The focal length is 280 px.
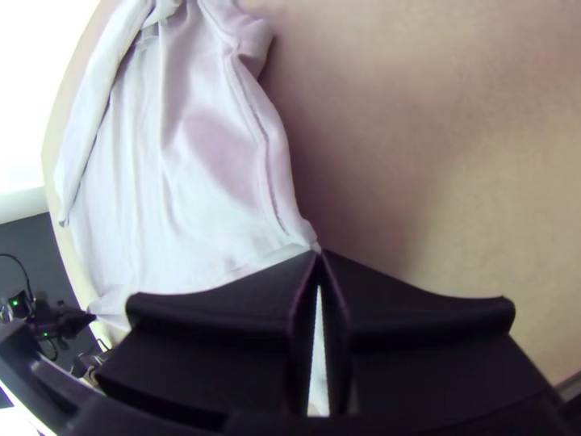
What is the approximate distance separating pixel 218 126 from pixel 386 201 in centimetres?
10.8

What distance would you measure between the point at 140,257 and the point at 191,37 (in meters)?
0.243

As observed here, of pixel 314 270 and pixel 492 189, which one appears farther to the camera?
pixel 492 189

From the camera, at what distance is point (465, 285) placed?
131 mm

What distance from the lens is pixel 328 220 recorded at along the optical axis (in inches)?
6.42

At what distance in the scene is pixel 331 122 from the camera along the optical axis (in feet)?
0.480

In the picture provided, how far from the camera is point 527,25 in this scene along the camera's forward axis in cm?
7.5

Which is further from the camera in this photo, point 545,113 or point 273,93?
point 273,93

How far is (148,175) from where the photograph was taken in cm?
24.4

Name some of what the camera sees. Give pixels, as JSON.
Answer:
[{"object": "shirt", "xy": [177, 161]}]

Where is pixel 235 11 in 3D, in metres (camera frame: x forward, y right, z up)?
(0.147, -0.042, 0.137)

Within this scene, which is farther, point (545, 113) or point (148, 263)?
point (148, 263)

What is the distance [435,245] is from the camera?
13.5 cm

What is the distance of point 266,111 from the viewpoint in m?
0.133

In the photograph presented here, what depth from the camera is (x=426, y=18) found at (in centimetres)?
10.3

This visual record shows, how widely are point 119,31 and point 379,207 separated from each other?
0.287m

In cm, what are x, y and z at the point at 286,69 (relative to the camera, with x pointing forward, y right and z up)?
(15.0, -0.4, 8.9)

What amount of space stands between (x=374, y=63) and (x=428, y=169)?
2.49 inches
